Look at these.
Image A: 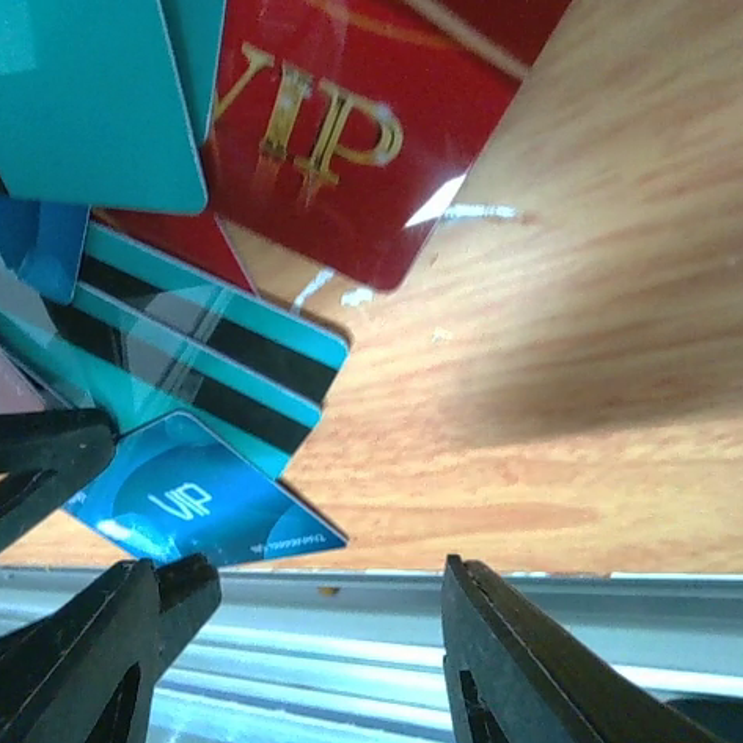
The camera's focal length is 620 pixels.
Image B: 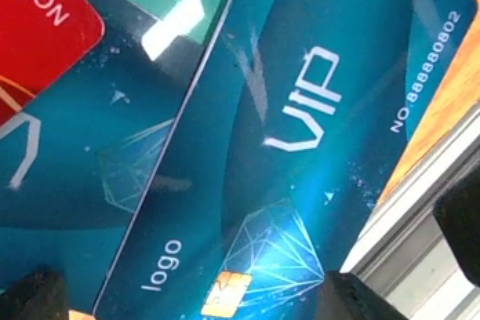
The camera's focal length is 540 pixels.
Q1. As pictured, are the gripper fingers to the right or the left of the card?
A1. left

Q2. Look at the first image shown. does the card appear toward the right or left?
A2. left

